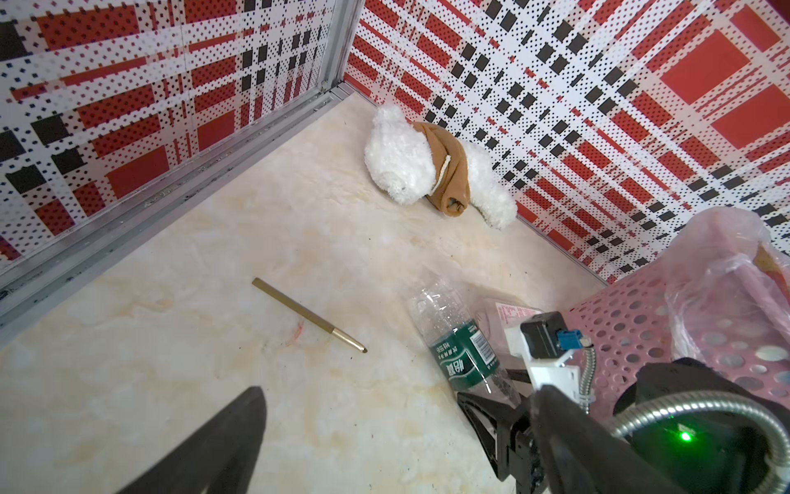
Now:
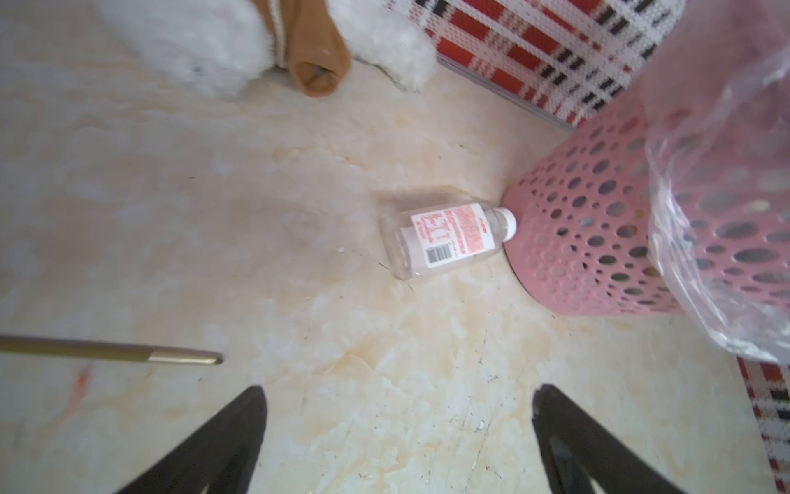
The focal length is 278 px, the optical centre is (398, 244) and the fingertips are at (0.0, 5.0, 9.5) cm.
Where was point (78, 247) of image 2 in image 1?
[312, 256]
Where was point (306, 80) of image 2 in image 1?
[446, 206]
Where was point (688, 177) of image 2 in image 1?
[694, 319]
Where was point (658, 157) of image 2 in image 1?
[673, 302]
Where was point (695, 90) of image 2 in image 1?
[692, 267]
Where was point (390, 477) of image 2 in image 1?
out of view
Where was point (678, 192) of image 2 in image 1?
[689, 328]
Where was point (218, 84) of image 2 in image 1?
[407, 197]
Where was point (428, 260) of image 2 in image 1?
[505, 335]
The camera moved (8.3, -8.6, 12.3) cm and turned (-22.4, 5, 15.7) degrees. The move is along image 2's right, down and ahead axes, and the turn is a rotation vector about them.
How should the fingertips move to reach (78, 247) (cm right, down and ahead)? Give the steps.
Match in image 1: (312, 256)
Lens distortion: small
Without the rotation = (312, 256) rotated by (22.4, -5, -15.7) degrees = (271, 172)
Disparity in x = 271 - 78 = 193 px
Pixels from centre = 271 - 398 = -127 px
Depth = (focal length × move right - pixels from centre × move ahead) / disparity = (278 × 8.3 - (-127) × 12.3) / 193 = (2307.4 - (-1562.1)) / 193 = 3869.5 / 193 = 20.0 cm
Right of the camera ≈ -23.2 cm
Down from the camera ≈ 0.2 cm
Offset = (right, down, depth) - fingertips = (-23.2, 0.2, 20.0) - (0.0, 5.0, 9.5) = (-23.2, -4.8, 10.5) cm
Is that point where the fingertips would close? no
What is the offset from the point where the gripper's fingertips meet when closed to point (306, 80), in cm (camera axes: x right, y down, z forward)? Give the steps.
Match in image 1: (446, 206)
Lens distortion: small
Without the rotation = (446, 206) rotated by (22.4, -5, -15.7) degrees = (397, 74)
Disparity in x = 397 - 306 = 91 px
Pixels from centre = 397 - 398 = -1 px
Depth = (focal length × move right - pixels from centre × move ahead) / disparity = (278 × 8.3 - (-1) × 12.3) / 91 = (2307.4 - (-12.3)) / 91 = 2319.7 / 91 = 25.5 cm
Right of the camera ≈ -8.5 cm
Down from the camera ≈ -14.1 cm
Offset = (right, down, depth) - fingertips = (-8.5, -14.1, 25.5) - (0.0, 5.0, 9.5) = (-8.5, -19.1, 16.0) cm
Is that point where the fingertips would close? no
